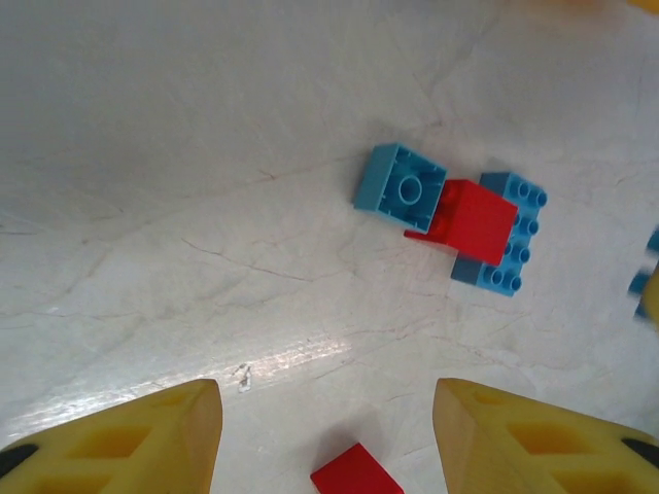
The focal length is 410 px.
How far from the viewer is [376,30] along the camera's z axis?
0.610 feet

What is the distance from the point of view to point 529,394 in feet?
0.91

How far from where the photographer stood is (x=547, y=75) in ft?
0.79

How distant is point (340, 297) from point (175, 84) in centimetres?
11.7

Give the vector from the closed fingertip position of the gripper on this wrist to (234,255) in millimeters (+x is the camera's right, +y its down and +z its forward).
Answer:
(-39, -32, 79)

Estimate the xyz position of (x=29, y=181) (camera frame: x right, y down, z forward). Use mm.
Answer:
(-100, -23, 136)

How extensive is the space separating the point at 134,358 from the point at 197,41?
0.13m

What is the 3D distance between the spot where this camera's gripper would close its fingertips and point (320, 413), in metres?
0.12

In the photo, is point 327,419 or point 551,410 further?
point 327,419

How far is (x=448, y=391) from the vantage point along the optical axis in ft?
0.27

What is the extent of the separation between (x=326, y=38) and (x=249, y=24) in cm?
3.5

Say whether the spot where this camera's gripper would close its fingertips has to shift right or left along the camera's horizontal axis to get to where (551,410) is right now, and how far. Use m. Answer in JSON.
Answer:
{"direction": "right", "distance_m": 0.040}

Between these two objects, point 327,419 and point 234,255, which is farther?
point 327,419

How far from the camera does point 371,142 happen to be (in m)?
0.19

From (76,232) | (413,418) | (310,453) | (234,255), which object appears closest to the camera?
(76,232)

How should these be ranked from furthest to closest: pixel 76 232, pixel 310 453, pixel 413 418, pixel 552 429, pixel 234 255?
pixel 413 418, pixel 310 453, pixel 234 255, pixel 76 232, pixel 552 429

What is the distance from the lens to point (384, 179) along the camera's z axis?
0.566 ft

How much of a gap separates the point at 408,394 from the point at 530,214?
12.1 cm

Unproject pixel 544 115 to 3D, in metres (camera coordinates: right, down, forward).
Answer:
(0.135, -0.081, 0.245)

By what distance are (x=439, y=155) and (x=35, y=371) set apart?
7.93 inches

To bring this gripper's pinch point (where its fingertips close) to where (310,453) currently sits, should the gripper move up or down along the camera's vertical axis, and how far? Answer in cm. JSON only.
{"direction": "down", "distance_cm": 6.9}

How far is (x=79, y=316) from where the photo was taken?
0.15 m

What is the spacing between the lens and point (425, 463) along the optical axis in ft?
0.79

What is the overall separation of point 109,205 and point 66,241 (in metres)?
0.02

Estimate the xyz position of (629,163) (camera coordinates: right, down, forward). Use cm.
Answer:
(22.3, -6.2, 29.2)

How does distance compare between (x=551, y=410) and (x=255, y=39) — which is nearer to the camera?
(x=551, y=410)

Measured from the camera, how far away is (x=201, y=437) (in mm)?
80
